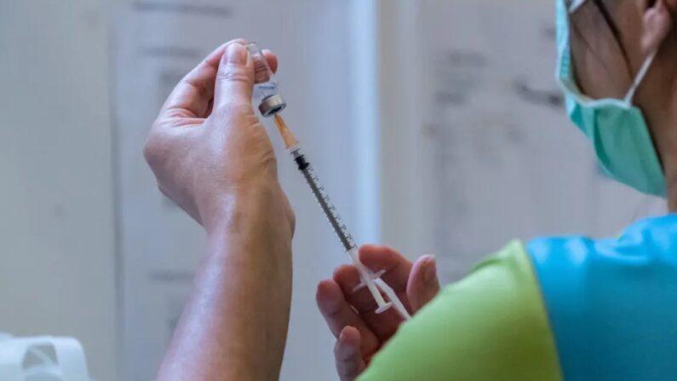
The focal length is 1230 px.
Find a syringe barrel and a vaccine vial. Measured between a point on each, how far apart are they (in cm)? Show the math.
Syringe barrel: at (323, 199), depth ≈ 64.5 cm
Vaccine vial: at (265, 83), depth ≈ 62.8 cm
Offset in the image plane ≈ 6.6 cm
Depth offset = 64.5 - 62.8 = 1.7 cm
Distance = √(offset in the image plane² + depth offset²) = √(6.6² + 1.7²) = 6.8 cm
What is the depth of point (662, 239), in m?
0.477
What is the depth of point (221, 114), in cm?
59.1
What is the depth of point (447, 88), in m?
0.859
